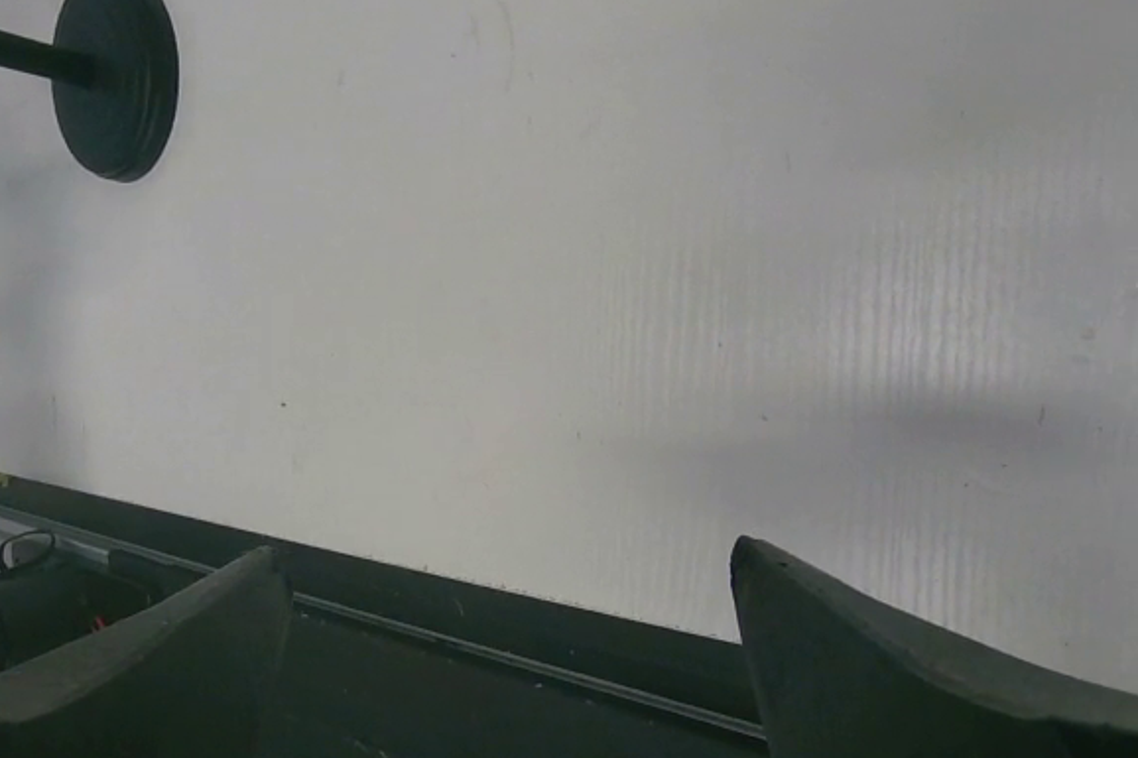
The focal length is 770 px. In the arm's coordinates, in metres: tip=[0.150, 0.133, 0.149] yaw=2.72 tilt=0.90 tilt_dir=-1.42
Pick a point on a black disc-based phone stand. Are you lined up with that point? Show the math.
Black disc-based phone stand: at (109, 63)
Where the gripper would land, going straight down: (745, 460)
Offset right in the image ≈ -0.354 m
Offset up in the image ≈ 0.191 m
Image right, in the arm's axes = (cos(yaw), sin(yaw)) = (cos(2.72), sin(2.72)) = (-0.912, 0.409)
Image up, in the arm's axes = (-sin(yaw), cos(yaw)) = (-0.409, -0.912)
Move = offset right × image right + offset up × image up = -0.354 × (-0.912, 0.409) + 0.191 × (-0.409, -0.912) = (0.245, -0.319) m
New position = tip + move = (0.150, 0.133) + (0.245, -0.319) = (0.395, -0.186) m
Length of the move = √(0.245² + (-0.319)²) = 0.402 m
Lined up (within 0.02 m)? 0.402 ≥ 0.02, so no
